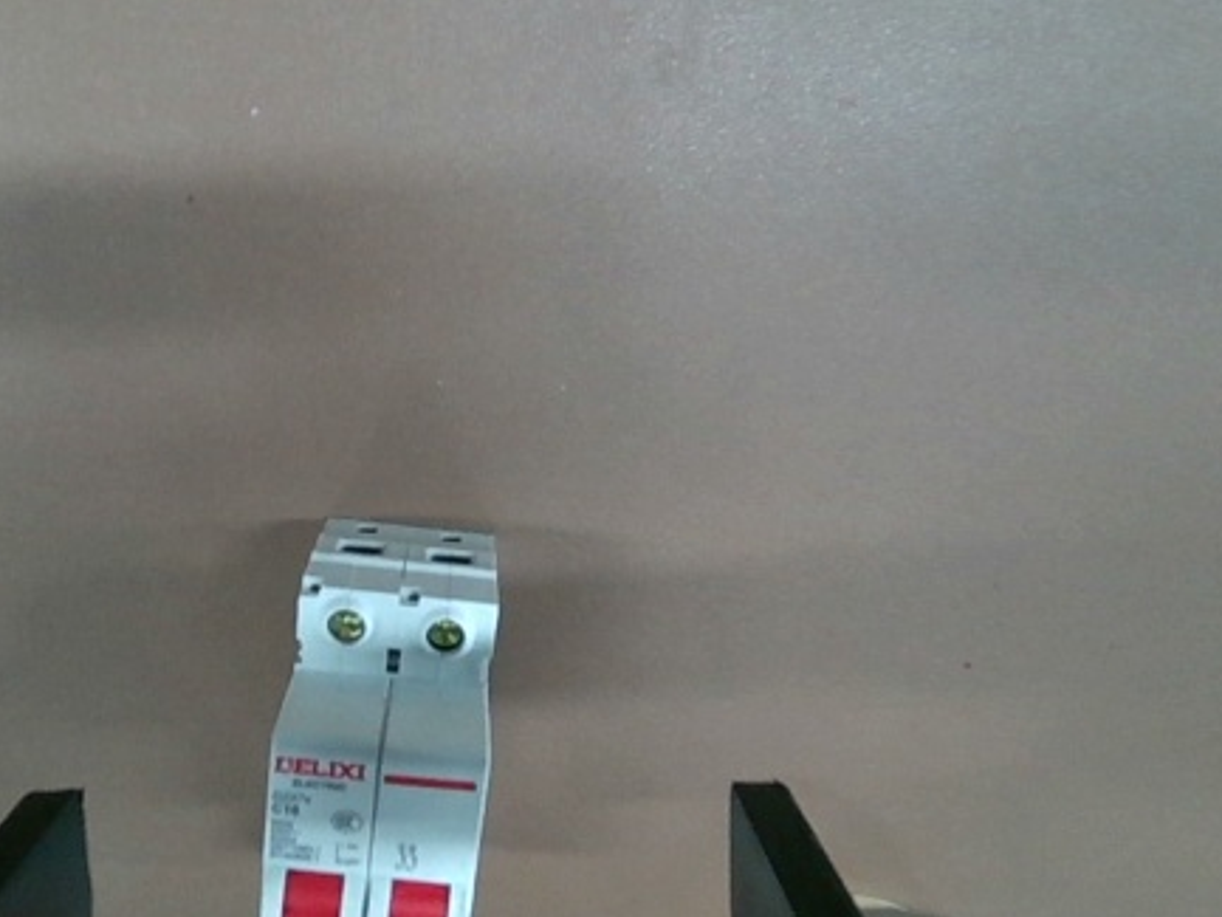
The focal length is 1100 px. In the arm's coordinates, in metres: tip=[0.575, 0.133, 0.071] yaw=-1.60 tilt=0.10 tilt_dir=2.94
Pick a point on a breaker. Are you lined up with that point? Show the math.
Breaker: at (382, 735)
Spot straight below the gripper: (416, 742)
Offset right in the image ≈ -0.006 m
Offset up in the image ≈ 0.000 m
Image right, in the arm's axes = (cos(yaw), sin(yaw)) = (cos(-1.60), sin(-1.60)) = (-0.029, -1.000)
Image up, in the arm's axes = (-sin(yaw), cos(yaw)) = (1.000, -0.029)
Move = offset right · image right + offset up · image up = -0.006 · (-0.029, -1.000) + 0.000 · (1.000, -0.029) = (0.000, 0.006) m
New position = tip + move = (0.575, 0.133) + (0.000, 0.006) = (0.575, 0.139) m
Distance to move = √(0.000² + 0.006²) = 0.006 m
Lined up (within 0.02 m)? 0.006 < 0.02, so yes
